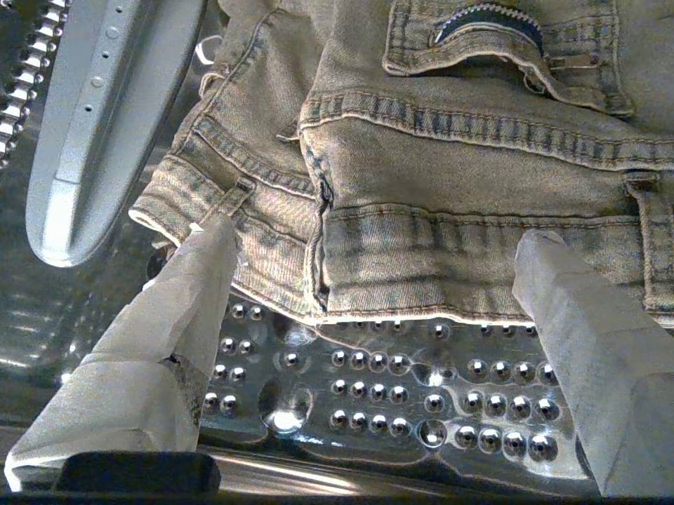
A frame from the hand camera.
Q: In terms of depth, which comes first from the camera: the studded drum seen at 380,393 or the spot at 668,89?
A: Should be the spot at 668,89.
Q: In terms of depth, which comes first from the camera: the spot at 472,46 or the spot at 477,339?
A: Should be the spot at 472,46.
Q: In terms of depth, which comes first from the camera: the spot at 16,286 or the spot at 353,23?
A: Should be the spot at 353,23.
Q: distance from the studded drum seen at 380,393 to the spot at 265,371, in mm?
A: Just about 64 millimetres.
